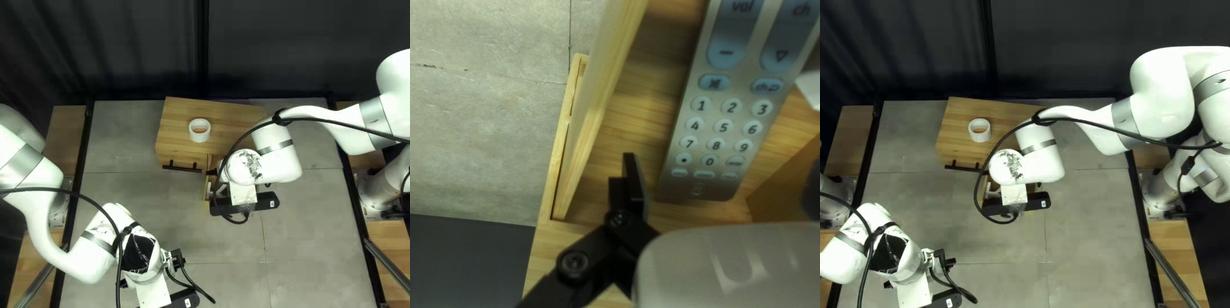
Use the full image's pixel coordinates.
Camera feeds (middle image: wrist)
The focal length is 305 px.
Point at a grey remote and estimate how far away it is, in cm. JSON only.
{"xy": [712, 131], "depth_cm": 15.7}
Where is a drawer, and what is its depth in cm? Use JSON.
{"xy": [602, 108], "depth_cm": 10.7}
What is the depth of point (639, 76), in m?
0.161
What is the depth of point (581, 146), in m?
0.120
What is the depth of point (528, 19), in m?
0.238
